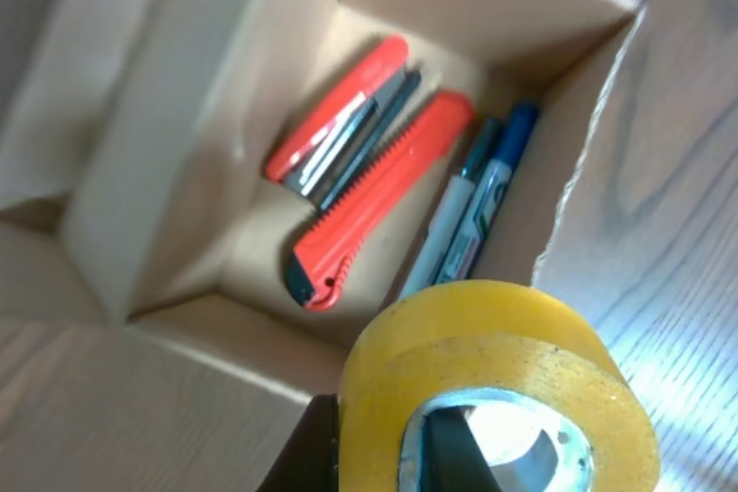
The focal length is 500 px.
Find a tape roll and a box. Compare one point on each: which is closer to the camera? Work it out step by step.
Tape roll: at (482, 342), depth ≈ 7.2 cm
Box: at (138, 228), depth ≈ 20.3 cm
Depths: 7.2 < 20.3
Answer: tape roll
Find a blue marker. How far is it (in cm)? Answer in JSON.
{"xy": [492, 186], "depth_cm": 27.0}
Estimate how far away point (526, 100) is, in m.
0.277
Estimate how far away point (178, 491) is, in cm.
28.3
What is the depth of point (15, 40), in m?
0.280
